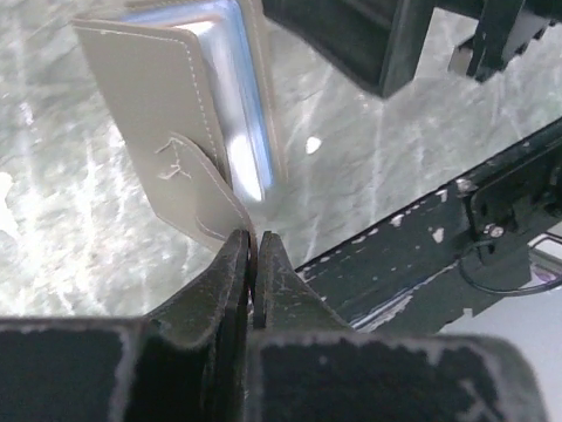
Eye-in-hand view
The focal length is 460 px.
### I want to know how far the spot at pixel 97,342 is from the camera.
It's roughly 3.3 cm from the lens.

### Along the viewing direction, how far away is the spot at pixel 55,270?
The spot at pixel 55,270 sits about 25.0 cm away.

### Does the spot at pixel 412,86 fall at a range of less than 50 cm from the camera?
Yes.

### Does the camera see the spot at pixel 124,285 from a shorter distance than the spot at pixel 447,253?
Yes.

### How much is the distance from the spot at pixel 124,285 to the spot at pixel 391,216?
They're about 18.3 cm apart.

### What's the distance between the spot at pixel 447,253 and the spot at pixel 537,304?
Straight line: 13.1 cm.

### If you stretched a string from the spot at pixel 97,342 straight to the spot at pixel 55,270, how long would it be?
The distance is about 24.5 cm.

